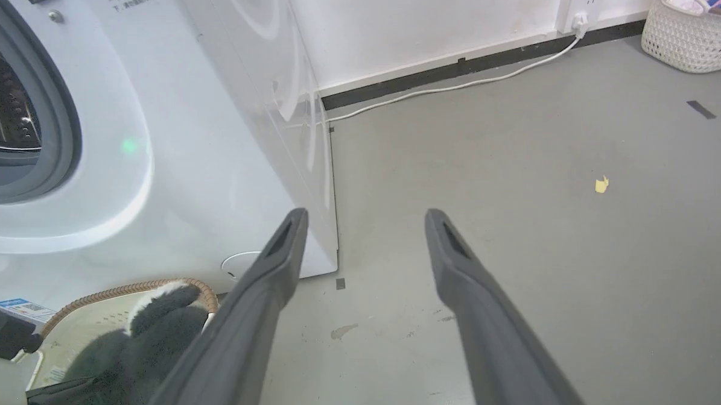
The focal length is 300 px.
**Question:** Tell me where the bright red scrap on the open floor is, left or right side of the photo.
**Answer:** On the right, but it's yellow, not red

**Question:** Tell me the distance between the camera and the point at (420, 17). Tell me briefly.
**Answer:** The camera is 70.8 cm from the point at (420, 17).

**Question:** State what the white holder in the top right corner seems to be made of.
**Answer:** Plastic

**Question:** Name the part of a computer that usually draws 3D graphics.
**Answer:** The GPU (graphics card)

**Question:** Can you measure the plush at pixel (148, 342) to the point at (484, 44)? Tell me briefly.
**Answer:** 94.8 cm

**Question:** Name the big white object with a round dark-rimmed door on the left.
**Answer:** A washing machine

